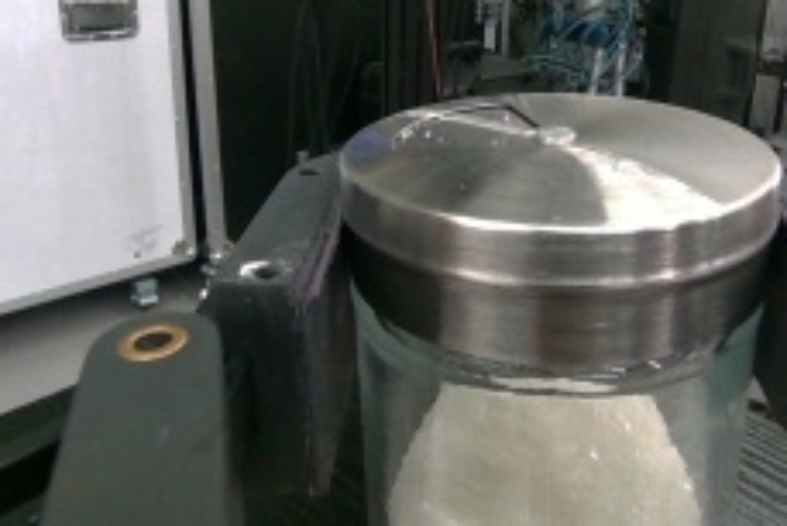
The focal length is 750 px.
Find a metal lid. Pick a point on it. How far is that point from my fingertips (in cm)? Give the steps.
Where the fingertips would meet: at (533, 206), depth: about 11.2 cm
Metal lid: at (568, 211), depth: about 7.2 cm
Forward = object depth - fingertip depth = 7.2 - 11.2 = -4.0 cm
Right of the fingertips: about 0.0 cm
Down from the fingertips: about -0.2 cm
Total distance = sqrt(forward^2 + right^2 + down^2) = sqrt((-4.0)^2 + 0.0^2 + (-0.2)^2) = 4.0 cm
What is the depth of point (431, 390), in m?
0.078
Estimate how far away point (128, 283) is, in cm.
189.5
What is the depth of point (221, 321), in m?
0.070
